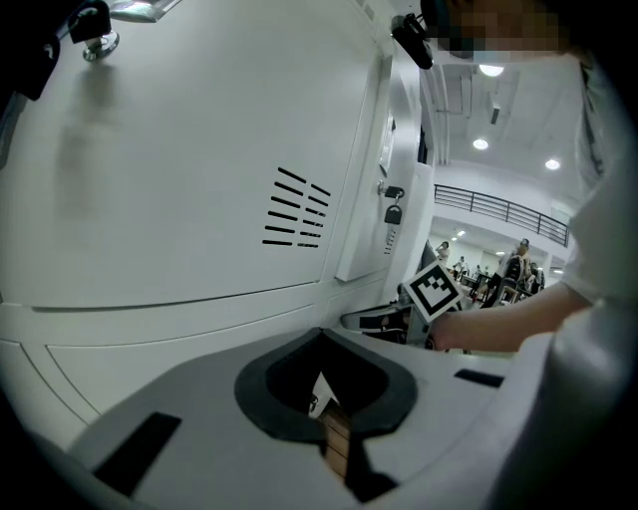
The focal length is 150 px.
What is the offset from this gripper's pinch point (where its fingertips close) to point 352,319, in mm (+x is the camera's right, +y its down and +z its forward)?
(50, 59, 134)

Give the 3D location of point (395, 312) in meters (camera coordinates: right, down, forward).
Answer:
(0.114, 0.087, 0.203)

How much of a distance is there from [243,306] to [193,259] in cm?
5.6

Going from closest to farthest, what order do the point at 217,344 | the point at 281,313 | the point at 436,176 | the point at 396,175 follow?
the point at 217,344
the point at 281,313
the point at 396,175
the point at 436,176

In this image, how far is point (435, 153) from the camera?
14.404 feet

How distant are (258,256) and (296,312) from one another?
8.8 cm

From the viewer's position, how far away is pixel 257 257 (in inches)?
4.34

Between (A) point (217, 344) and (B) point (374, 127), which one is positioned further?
(B) point (374, 127)

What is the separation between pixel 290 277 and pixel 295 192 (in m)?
0.078

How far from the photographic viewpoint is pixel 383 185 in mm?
202

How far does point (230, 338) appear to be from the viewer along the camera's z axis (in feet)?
0.359

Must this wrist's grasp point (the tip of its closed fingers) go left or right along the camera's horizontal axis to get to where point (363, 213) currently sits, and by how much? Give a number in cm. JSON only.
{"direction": "right", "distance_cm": 5.0}

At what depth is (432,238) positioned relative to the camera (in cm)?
503.5

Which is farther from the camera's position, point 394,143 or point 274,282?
point 394,143

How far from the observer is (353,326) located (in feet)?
0.789

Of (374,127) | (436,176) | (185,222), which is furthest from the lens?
(436,176)

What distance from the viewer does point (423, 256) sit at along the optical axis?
752 mm

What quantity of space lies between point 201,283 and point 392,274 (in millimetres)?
461

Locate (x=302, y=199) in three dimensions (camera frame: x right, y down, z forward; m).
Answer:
(-0.014, -0.047, 0.125)

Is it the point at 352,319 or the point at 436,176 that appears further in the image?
the point at 436,176

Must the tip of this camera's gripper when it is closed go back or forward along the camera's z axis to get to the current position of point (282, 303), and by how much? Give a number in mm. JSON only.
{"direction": "forward", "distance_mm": 35}

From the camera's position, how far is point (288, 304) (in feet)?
0.496

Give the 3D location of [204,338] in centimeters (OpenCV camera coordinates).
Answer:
(-8.9, 6.6, 9.2)

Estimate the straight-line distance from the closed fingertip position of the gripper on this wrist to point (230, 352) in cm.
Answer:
7.1

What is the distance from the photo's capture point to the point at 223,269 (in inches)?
3.64

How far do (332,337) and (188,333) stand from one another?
0.103m

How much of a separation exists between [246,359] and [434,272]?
0.752 feet
